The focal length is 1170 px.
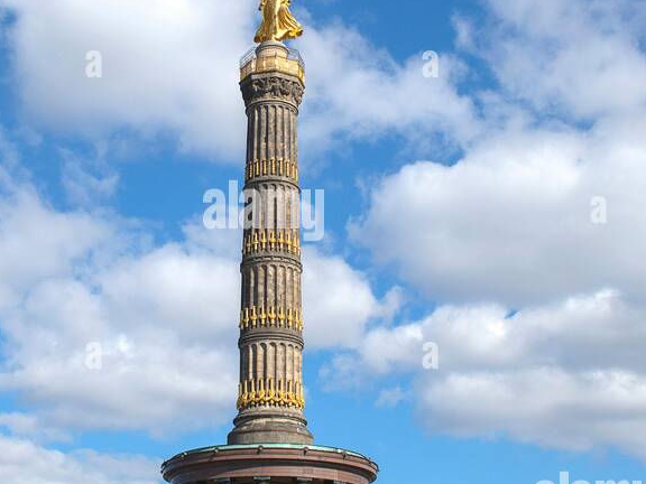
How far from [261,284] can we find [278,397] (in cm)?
451

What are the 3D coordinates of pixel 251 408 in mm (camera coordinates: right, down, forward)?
(-2632, 6104, 42598)

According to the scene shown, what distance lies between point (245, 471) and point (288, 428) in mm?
2804

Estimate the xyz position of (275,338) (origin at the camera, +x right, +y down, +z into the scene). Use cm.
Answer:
(-181, 364, 4372)

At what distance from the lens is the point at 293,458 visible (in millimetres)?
39839

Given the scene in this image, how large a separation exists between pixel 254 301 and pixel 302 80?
9694 millimetres

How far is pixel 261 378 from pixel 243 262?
4.88 meters

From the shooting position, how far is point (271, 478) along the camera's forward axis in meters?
39.9

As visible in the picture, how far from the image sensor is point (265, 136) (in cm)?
4634

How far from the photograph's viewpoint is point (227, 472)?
3981 cm

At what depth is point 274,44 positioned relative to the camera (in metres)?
47.9

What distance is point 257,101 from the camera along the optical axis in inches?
1852

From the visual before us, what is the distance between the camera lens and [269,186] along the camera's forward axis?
1800 inches

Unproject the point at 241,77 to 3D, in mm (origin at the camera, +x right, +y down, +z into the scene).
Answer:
(-3372, -6753, 47990)

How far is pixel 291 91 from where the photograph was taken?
155 feet

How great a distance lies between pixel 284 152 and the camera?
46.3 m
